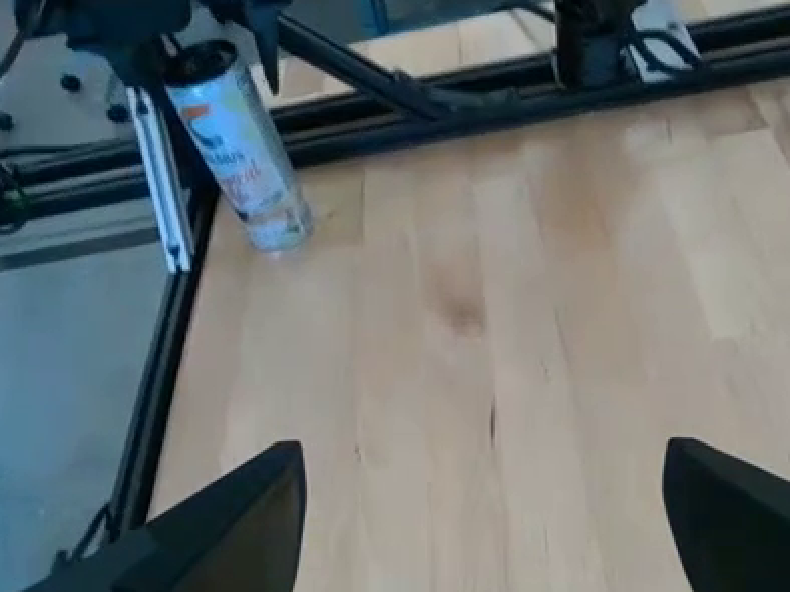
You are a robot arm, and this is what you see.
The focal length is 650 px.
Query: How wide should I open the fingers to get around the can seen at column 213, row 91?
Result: About 5.5 centimetres
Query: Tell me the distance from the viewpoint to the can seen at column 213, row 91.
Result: About 43.0 centimetres
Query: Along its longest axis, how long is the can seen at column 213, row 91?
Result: About 16.0 centimetres
